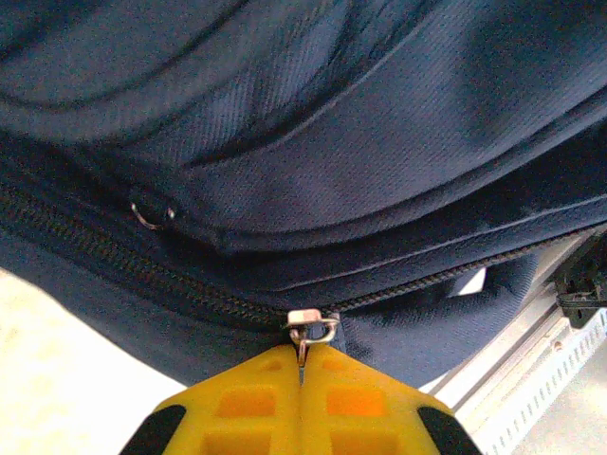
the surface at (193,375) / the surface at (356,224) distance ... 0.067 metres
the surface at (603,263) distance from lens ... 0.379 metres
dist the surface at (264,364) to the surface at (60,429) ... 0.161 metres
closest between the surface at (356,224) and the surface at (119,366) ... The surface at (356,224)
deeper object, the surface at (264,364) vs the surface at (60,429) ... The surface at (60,429)
